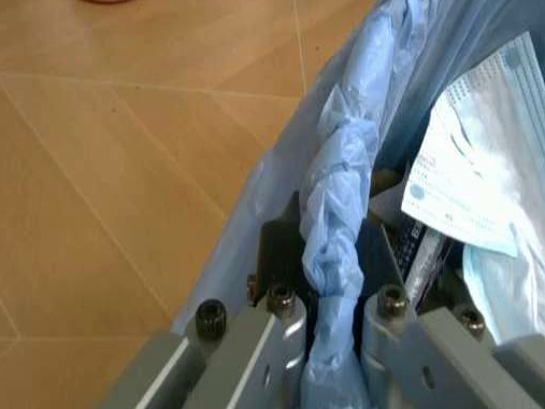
does the white sheet seen at [460, 184] sit further than 10 centimetres away from the lens
Format: JSON
Answer:
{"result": true}
Tell me the distance from the viewpoint to pixel [254, 81]. I need it in centimetres. Format: JSON
Answer:
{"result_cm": 74.6}
Looking at this photo, what's the depth of pixel [180, 100] in centimetres? Format: JSON
Answer:
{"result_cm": 69.2}
